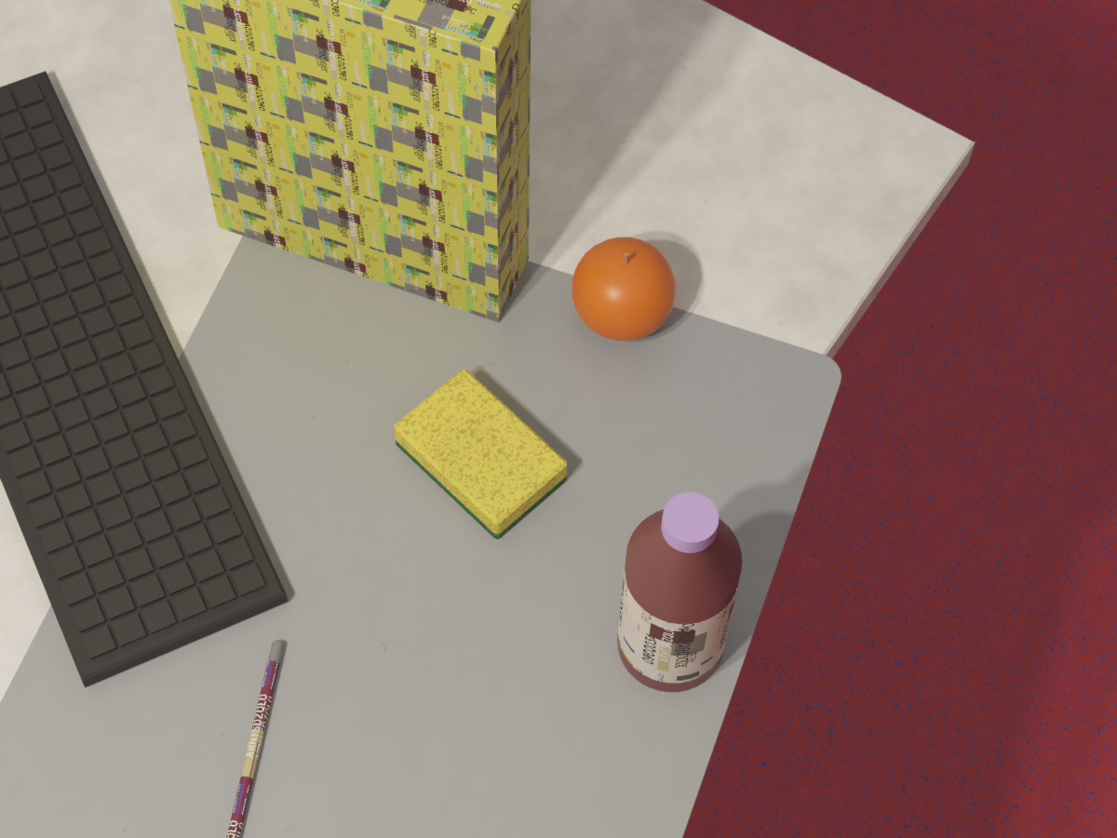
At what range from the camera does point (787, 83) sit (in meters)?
1.52

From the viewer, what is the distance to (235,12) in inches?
48.52

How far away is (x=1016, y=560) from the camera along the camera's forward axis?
2.29 m

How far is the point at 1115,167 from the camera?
2532mm

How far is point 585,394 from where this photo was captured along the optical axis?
1.40 meters

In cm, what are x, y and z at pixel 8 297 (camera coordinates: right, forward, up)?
(-35.4, 140.5, 7.8)

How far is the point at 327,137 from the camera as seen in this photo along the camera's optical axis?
4.292ft

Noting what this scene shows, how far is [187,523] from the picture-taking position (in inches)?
52.38

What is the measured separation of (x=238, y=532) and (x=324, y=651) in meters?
0.09

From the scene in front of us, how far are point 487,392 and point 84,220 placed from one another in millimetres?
298

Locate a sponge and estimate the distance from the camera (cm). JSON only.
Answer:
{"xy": [480, 453], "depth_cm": 134.8}

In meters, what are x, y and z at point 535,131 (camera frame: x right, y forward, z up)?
(-0.016, 1.496, 0.197)

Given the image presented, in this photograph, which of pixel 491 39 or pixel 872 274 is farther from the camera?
pixel 872 274

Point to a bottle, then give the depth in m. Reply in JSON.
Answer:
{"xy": [678, 594], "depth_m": 1.190}

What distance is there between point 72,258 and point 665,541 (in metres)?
0.48

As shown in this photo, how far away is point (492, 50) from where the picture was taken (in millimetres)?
1174

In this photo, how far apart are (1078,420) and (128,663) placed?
136.1 cm

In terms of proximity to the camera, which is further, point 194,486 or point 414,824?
point 194,486

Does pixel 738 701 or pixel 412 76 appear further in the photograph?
pixel 738 701
